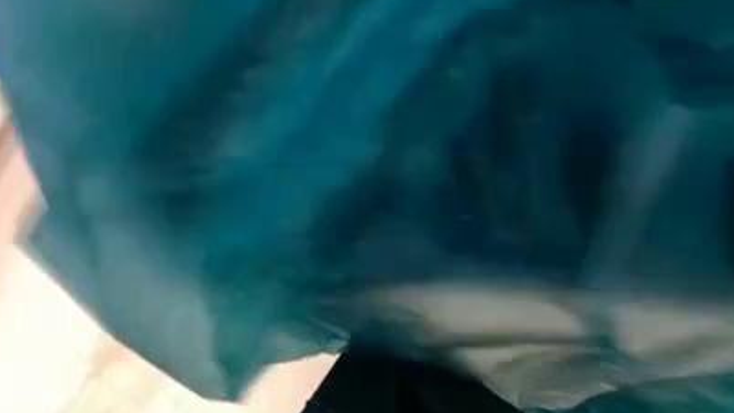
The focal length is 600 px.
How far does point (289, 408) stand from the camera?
0.992ft

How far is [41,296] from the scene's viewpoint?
0.960ft

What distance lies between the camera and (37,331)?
0.291m

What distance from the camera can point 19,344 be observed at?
11.43 inches

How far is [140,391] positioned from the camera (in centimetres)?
29.5

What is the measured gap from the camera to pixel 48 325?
29.2 cm

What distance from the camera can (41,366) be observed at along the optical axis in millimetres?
291
